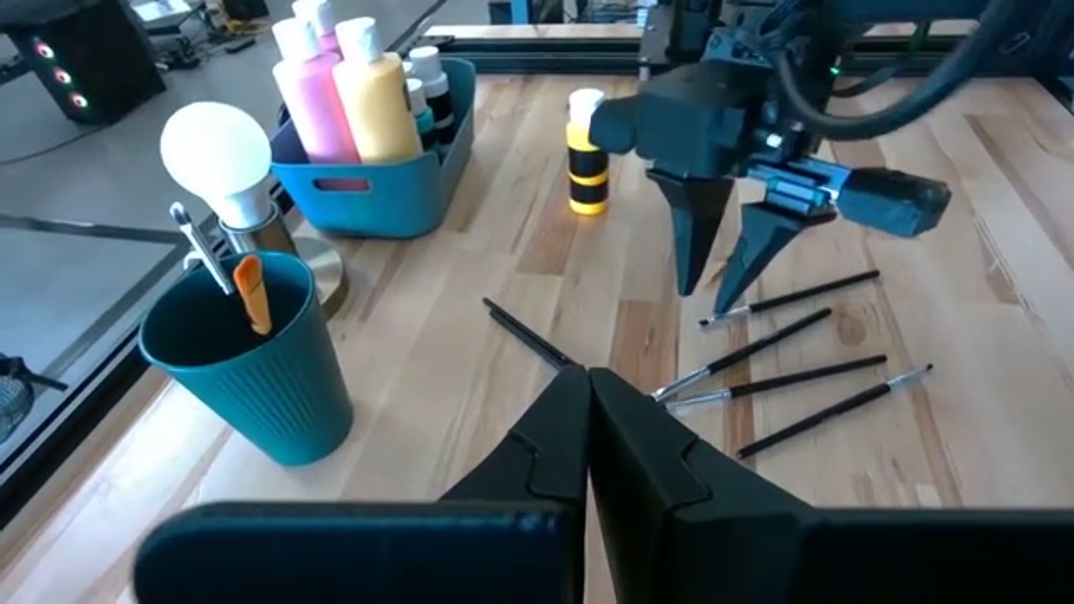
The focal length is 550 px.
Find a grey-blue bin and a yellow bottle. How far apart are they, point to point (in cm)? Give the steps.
Grey-blue bin: pixel (396, 210), depth: about 43.6 cm
Yellow bottle: pixel (371, 81), depth: about 37.9 cm
Offset across the image: about 8.1 cm
Depth offset = 43.6 - 37.9 = 5.7 cm
Straight-line distance = sqrt(offset across the image^2 + depth offset^2) = sqrt(8.1^2 + 5.7^2) = 9.9 cm
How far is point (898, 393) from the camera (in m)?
0.316
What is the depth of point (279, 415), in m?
0.276
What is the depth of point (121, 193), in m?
2.288
